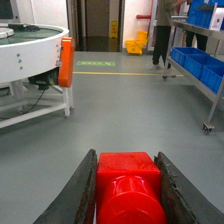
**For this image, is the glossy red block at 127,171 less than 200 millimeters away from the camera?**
Yes

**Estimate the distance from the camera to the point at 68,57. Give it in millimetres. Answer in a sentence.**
Relative to the camera, the point at 68,57 sits at a depth of 1635 millimeters.

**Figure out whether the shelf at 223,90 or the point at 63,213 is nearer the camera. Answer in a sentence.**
Between the shelf at 223,90 and the point at 63,213, the nearer to the camera turns out to be the point at 63,213.

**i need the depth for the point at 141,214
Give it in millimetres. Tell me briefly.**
The depth of the point at 141,214 is 68 millimeters.

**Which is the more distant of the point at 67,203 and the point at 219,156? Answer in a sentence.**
Depth comparison of the point at 67,203 and the point at 219,156: the farther is the point at 219,156.

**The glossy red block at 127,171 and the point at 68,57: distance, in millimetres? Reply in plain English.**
Straight-line distance, the glossy red block at 127,171 to the point at 68,57: 1672 millimeters.

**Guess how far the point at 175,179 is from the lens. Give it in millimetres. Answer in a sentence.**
Looking through the camera, the point at 175,179 is about 77 millimeters away.

